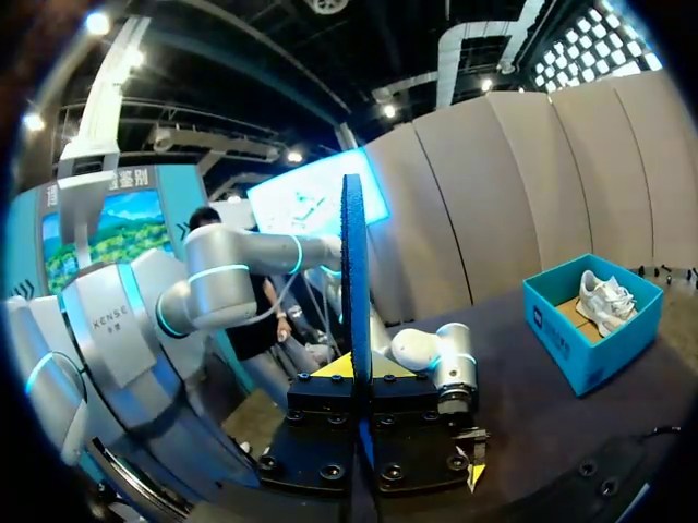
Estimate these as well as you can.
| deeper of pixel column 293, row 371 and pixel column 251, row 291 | Pixel column 293, row 371 |
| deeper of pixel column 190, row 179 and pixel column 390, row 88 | Pixel column 390, row 88 |
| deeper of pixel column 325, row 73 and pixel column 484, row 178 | Pixel column 325, row 73 |
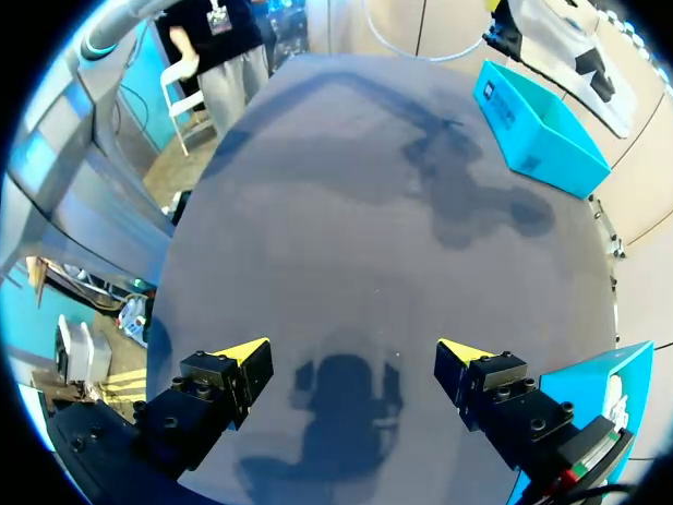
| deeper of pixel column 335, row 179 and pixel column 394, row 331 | Pixel column 335, row 179 |
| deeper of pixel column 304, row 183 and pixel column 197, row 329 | Pixel column 304, row 183 |
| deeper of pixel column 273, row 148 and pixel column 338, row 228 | Pixel column 273, row 148 |
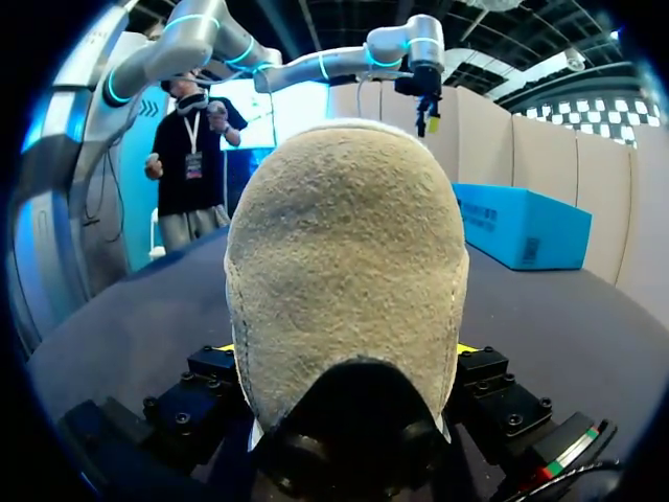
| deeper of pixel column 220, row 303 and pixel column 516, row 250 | Pixel column 516, row 250 |
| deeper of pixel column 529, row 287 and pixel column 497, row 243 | Pixel column 497, row 243 |
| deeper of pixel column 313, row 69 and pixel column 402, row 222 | Pixel column 313, row 69 |
